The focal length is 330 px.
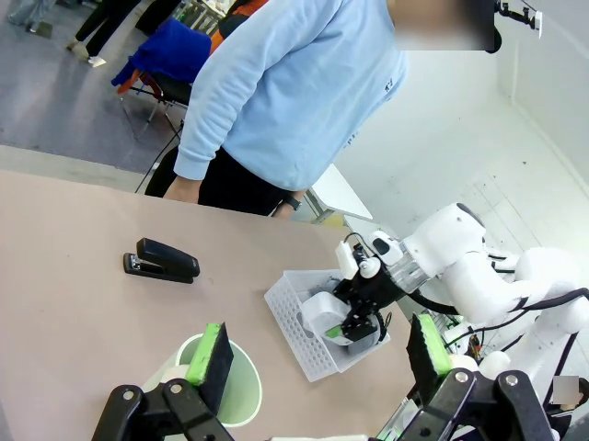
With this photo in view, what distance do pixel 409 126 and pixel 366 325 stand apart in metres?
2.776

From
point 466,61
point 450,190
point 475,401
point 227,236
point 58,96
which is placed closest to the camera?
point 475,401

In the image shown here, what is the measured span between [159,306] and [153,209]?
0.198 meters

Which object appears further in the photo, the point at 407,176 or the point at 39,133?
the point at 407,176

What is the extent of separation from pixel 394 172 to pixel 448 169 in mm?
587

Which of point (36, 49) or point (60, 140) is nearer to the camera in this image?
point (60, 140)

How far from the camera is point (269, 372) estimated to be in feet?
1.703

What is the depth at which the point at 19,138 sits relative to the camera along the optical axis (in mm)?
1242

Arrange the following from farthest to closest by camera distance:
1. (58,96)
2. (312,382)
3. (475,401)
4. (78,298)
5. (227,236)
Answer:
(58,96), (227,236), (312,382), (78,298), (475,401)

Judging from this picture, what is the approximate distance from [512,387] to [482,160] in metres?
3.465

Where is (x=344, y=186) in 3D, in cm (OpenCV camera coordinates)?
(25.9, -20.4, 173.2)

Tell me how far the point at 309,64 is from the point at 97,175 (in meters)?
1.448

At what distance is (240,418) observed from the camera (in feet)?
0.830

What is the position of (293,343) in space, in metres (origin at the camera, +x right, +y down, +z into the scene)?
(-0.004, 0.219, 0.595)

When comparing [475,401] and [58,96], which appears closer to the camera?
[475,401]

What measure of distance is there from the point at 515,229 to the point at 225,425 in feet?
10.682

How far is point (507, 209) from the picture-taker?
275.3 centimetres

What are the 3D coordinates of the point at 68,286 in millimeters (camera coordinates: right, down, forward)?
(-288, 77, 351)

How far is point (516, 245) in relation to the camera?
2663mm

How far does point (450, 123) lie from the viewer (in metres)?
3.099

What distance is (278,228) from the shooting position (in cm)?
87.7

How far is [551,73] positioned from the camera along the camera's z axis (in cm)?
187.6

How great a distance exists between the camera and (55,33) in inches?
75.05
